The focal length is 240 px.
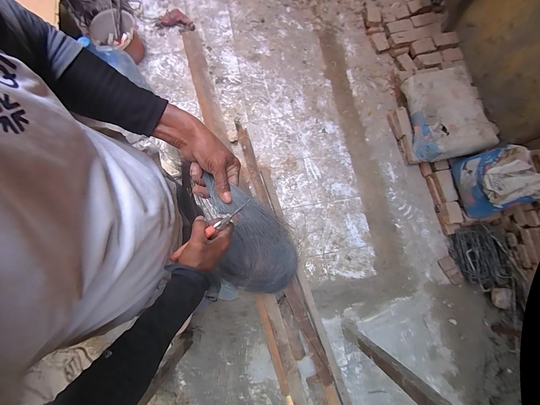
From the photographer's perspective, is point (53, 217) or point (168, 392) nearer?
point (53, 217)

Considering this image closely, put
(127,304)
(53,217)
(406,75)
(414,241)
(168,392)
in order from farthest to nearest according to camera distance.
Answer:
(406,75) → (414,241) → (168,392) → (127,304) → (53,217)

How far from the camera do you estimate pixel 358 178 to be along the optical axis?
1.436m

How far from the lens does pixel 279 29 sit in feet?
5.345

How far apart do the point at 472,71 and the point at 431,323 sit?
5.021 feet

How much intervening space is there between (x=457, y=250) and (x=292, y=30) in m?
1.724

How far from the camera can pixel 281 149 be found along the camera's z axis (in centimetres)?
146.2

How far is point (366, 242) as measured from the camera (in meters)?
1.363

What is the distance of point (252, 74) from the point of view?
1.562 m

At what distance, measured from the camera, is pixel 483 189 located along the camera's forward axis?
1.142m

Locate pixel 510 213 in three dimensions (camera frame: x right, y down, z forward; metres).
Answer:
(1.245, 0.056, 1.232)

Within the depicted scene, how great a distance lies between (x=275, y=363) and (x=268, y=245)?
630 mm

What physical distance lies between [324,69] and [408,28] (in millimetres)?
573

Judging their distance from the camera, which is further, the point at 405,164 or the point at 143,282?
the point at 405,164

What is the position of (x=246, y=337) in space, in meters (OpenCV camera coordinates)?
(-0.123, 0.717, 1.260)

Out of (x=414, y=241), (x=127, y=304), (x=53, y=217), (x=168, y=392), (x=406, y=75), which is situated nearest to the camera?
(x=53, y=217)

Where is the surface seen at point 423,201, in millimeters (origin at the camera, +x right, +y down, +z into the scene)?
(904, -5, 1399)

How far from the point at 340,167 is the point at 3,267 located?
144.2 cm

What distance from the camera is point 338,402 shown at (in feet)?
3.817

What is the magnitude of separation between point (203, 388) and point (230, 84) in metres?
1.737

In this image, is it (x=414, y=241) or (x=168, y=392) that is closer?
(x=168, y=392)

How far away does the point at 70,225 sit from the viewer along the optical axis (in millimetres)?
243

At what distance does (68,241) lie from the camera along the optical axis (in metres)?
0.235
